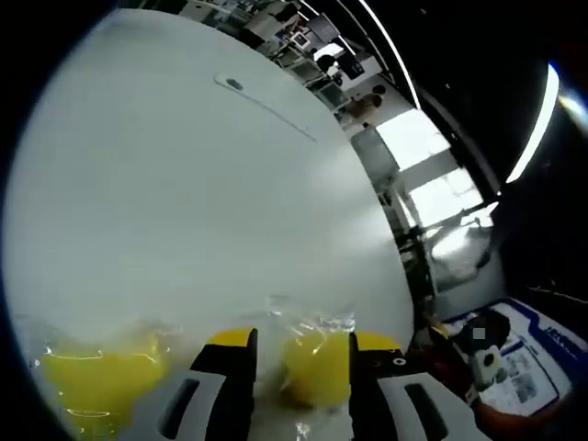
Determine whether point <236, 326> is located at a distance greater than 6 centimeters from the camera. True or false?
true
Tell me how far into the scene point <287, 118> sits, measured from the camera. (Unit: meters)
0.358 meters
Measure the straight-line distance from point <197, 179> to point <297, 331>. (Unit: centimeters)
16.9 centimeters
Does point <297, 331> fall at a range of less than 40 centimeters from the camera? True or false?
true
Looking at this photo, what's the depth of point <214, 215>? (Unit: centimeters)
15.2 centimeters
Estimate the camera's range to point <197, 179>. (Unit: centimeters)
14.8 centimeters
